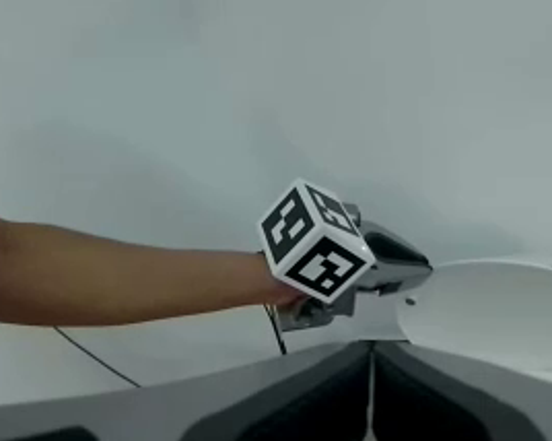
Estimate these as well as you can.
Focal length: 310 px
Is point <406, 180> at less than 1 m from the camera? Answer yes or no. Yes.
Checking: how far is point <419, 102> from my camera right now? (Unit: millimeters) 629 mm.
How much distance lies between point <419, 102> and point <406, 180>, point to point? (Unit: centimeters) 21.4 cm.
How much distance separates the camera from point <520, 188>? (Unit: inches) 23.3 in.
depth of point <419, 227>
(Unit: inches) 31.9 in.
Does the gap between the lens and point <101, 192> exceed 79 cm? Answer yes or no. Yes.
